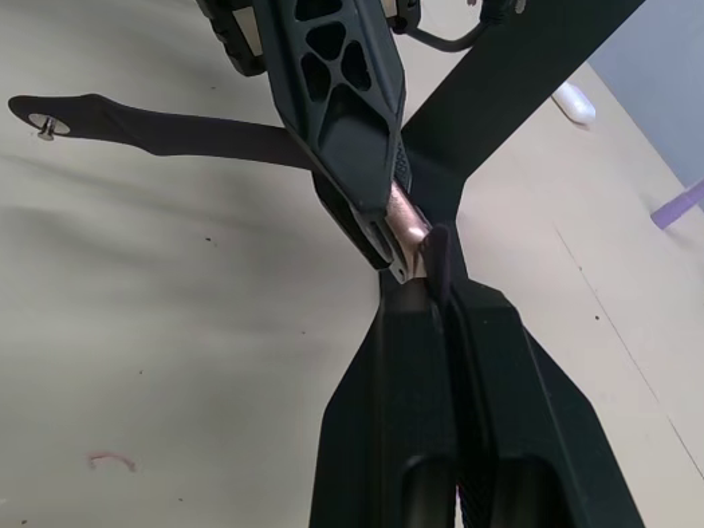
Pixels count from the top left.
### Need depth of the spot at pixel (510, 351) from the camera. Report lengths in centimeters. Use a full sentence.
The spot at pixel (510, 351) lies at roughly 6.9 centimeters from the camera.

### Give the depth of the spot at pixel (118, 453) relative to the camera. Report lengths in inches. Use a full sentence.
Looking through the camera, the spot at pixel (118, 453) is about 5.6 inches away.

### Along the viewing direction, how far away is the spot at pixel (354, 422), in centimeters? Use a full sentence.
The spot at pixel (354, 422) appears at a camera distance of 6.7 centimeters.

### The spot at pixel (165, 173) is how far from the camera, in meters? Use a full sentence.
In camera coordinates, the spot at pixel (165, 173) has a depth of 0.204 meters.

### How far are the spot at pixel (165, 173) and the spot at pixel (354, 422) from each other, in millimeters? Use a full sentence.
The spot at pixel (354, 422) lies at a distance from the spot at pixel (165, 173) of about 164 millimeters.

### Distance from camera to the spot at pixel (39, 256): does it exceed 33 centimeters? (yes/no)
No

